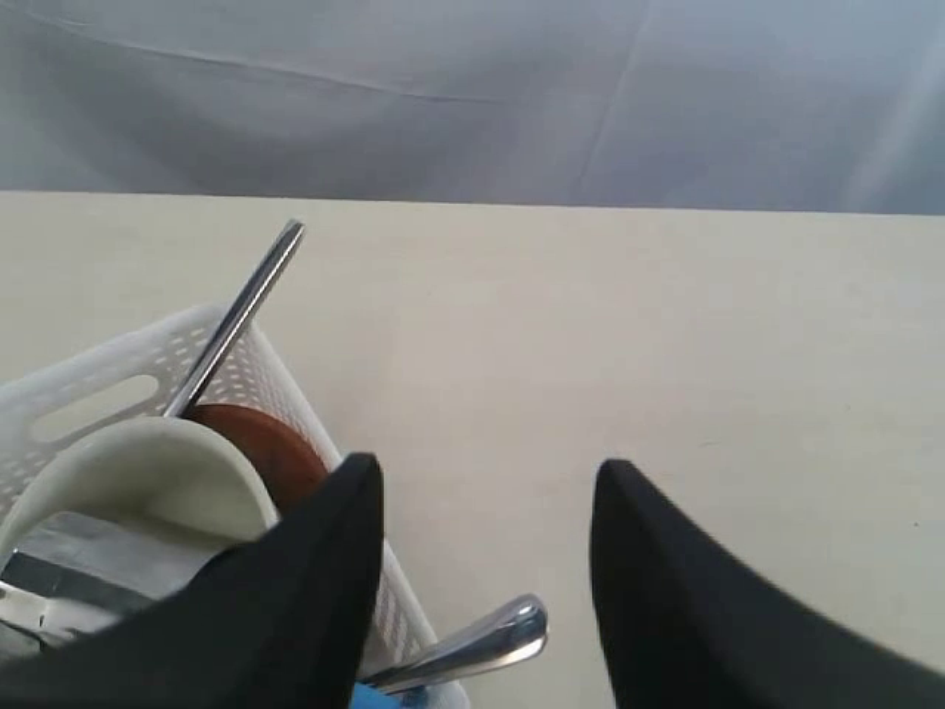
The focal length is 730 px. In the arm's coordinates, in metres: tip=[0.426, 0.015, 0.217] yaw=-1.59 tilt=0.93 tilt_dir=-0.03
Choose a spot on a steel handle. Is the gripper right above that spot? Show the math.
Steel handle: at (473, 643)
Spot straight below the gripper: (456, 653)
Gap right in the picture ≈ 0.005 m
Gap up in the picture ≈ 0.003 m
Picture right, in the arm's axes = (cos(yaw), sin(yaw)) = (cos(-1.59), sin(-1.59)) = (-0.019, -1.000)
Picture up, in the arm's axes = (-sin(yaw), cos(yaw)) = (1.000, -0.019)
Move = gap right · picture right + gap up · picture up = 0.005 · (-0.019, -1.000) + 0.003 · (1.000, -0.019) = (0.003, -0.005) m
Goal = tip + move = (0.426, 0.015) + (0.003, -0.005) = (0.429, 0.010) m
Length of the move = √(0.003² + (-0.005)²) = 0.006 m
Lined up (within 0.02 m)? 0.006 < 0.02, so yes
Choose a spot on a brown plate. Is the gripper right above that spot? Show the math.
Brown plate: at (266, 442)
Spot straight below the gripper: (456, 653)
Gap right in the picture ≈ -0.082 m
Gap up in the picture ≈ 0.089 m
Picture right, in the arm's axes = (cos(yaw), sin(yaw)) = (cos(-1.59), sin(-1.59)) = (-0.019, -1.000)
Picture up, in the arm's axes = (-sin(yaw), cos(yaw)) = (1.000, -0.019)
Move = gap right · picture right + gap up · picture up = -0.082 · (-0.019, -1.000) + 0.089 · (1.000, -0.019) = (0.091, 0.080) m
Goal = tip + move = (0.426, 0.015) + (0.091, 0.080) = (0.517, 0.095) m
Length of the move = √(0.091² + 0.080²) = 0.121 m
Lined up (within 0.02 m)? 0.121 ≥ 0.02, so no
